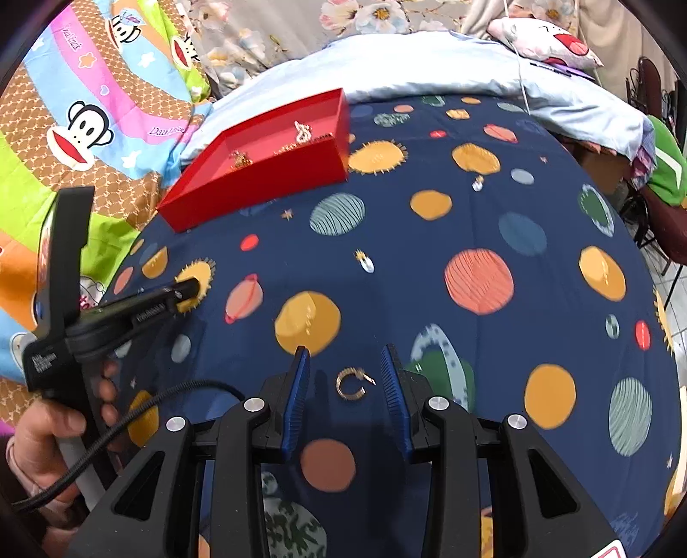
For the point at (189,283) versus the point at (292,515), closer to the camera is the point at (292,515).
Measured from the camera, the closer of the point at (142,224) and the point at (226,176) is the point at (226,176).
The photo places the point at (497,94) at a depth of 331 mm.
Relative to the camera, the point at (443,99) sits at a depth of 352 mm.
